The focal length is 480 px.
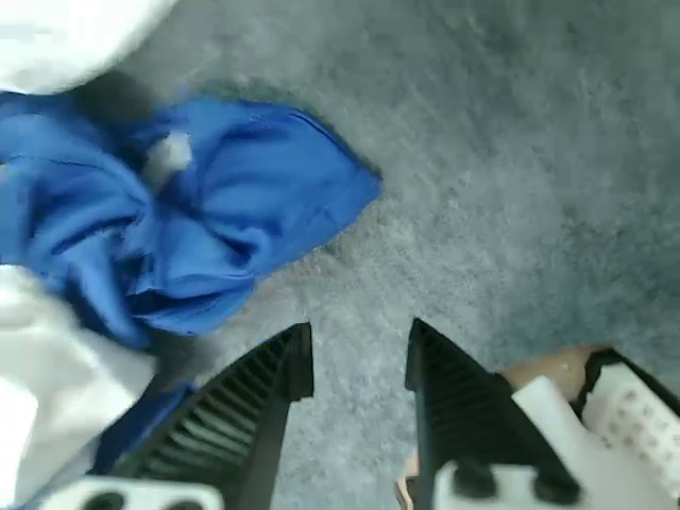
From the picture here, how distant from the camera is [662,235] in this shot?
0.198 meters

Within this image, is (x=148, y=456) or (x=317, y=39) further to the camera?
(x=317, y=39)

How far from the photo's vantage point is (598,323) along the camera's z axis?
0.690 ft

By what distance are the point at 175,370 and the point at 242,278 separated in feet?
0.261

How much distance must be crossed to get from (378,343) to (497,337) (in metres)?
0.053

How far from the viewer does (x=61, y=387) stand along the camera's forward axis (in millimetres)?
170

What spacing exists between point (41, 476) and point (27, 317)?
55 millimetres

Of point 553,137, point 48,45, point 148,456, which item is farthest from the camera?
point 553,137

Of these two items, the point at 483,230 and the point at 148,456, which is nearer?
the point at 148,456

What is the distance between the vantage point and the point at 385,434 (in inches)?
9.33

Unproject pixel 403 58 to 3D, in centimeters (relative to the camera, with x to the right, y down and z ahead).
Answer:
(2.5, -7.5, 18.3)

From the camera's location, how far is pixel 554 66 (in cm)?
18.1

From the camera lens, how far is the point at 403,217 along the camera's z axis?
202 millimetres

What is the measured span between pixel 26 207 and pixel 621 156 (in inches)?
8.62

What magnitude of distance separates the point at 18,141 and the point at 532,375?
223 mm

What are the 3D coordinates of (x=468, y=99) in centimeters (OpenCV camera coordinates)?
(5.0, -6.0, 18.6)

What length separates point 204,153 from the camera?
7.12 inches

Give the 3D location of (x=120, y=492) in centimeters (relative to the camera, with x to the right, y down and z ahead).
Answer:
(-3.3, 3.6, 7.3)

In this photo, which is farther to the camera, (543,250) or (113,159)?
(543,250)

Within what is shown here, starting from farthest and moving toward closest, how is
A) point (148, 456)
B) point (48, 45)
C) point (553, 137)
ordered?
1. point (553, 137)
2. point (48, 45)
3. point (148, 456)

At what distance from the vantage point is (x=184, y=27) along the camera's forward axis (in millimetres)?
184

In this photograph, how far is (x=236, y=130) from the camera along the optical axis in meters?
0.181
